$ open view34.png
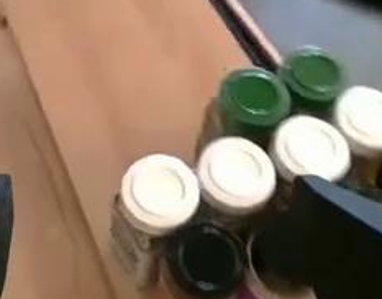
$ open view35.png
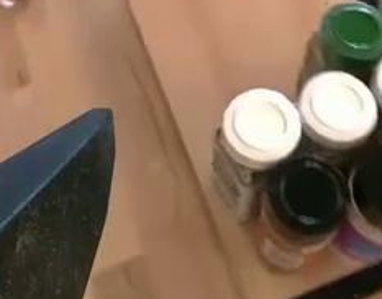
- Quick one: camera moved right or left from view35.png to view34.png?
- Right.
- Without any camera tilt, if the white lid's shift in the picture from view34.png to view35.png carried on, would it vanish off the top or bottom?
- Top.
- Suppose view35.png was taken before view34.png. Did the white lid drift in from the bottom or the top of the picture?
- The top.
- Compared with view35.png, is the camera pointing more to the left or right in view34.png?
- Right.
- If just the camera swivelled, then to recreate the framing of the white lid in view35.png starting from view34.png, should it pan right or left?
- Left.
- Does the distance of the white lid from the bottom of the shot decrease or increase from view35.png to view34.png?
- Decrease.
